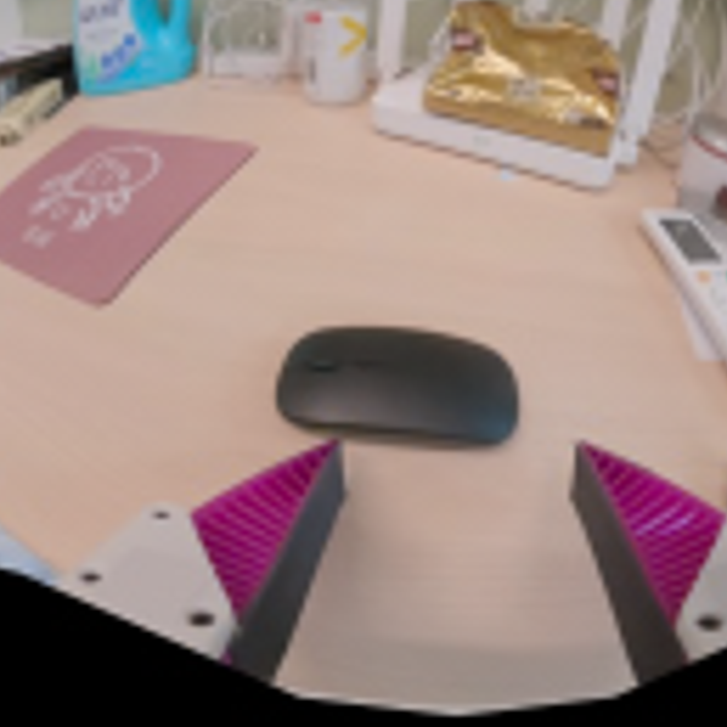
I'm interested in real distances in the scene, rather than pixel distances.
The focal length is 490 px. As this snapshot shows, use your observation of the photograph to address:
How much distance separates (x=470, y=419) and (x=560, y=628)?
0.324ft

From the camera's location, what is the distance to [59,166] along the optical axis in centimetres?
39.8

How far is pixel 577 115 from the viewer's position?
0.306 metres

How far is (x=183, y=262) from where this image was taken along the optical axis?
0.303m

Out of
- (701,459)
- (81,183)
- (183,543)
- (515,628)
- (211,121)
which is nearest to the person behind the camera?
(183,543)

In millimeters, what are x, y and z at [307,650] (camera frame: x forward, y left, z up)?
(163, 27, -111)

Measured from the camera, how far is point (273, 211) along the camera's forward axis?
0.335 metres

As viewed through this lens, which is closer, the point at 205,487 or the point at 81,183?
the point at 205,487

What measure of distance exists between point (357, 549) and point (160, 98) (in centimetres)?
54.5

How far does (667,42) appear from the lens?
0.266m

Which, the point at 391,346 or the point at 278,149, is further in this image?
the point at 278,149

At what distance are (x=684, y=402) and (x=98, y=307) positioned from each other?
346 millimetres

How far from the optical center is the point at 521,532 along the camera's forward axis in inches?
7.50

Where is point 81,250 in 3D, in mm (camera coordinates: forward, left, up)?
(313, 212, 69)

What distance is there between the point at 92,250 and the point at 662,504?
359 millimetres

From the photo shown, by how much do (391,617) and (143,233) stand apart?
0.290 metres

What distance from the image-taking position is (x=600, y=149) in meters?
0.315

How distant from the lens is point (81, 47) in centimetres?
46.5

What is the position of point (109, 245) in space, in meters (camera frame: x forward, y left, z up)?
(0.315, 0.187, 0.074)

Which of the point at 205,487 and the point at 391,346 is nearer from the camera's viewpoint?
the point at 205,487

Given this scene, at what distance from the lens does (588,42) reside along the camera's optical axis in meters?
0.281

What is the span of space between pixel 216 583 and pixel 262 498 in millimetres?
43

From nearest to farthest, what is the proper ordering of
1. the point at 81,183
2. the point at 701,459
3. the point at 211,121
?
the point at 701,459
the point at 81,183
the point at 211,121
